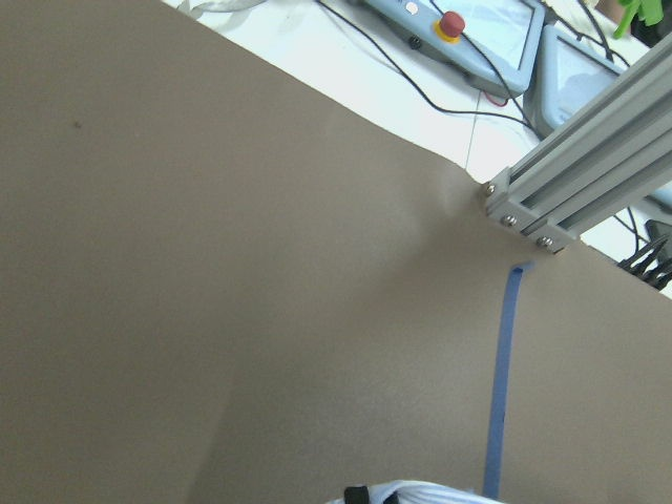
1. Is it the case that the surface at column 560, row 89 lies farther from the camera than the surface at column 562, row 169? Answer in JSON.
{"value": true}
2. How much distance separates the camera from the aluminium post at pixel column 587, row 167? [centimetres] Answer in JSON.
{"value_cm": 29.3}
3. is the surface at column 153, row 133 closer than 10 cm to the camera
Answer in JSON.
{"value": false}
4. Please tell me the depth of the surface at column 628, row 417 as seen from the camera. [centimetres] Answer in JSON.
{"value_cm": 32.2}
5. Which is nearer in depth, the surface at column 434, row 475 or the surface at column 34, row 424? Answer in JSON.
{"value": "surface at column 34, row 424"}
6. How far off is the surface at column 562, row 169 from the aluminium post at pixel column 587, row 167? [centimetres] Answer in JSON.
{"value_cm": 1.4}
